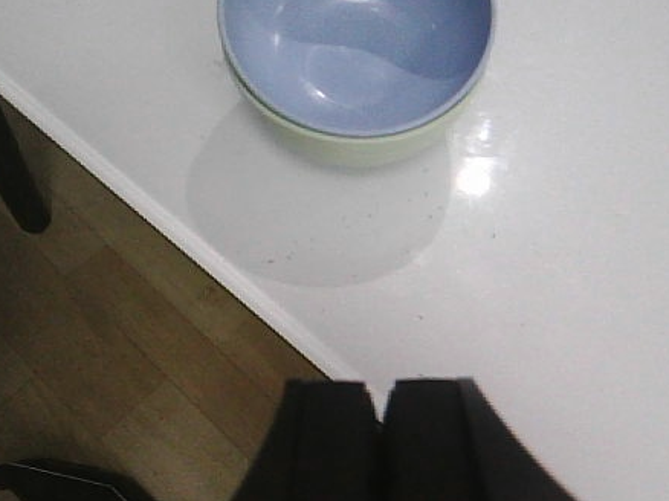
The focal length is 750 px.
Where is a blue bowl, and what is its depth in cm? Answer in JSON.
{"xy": [356, 2], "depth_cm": 42.6}
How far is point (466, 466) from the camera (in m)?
0.09
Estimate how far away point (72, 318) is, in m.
1.15
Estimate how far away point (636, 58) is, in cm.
45.6
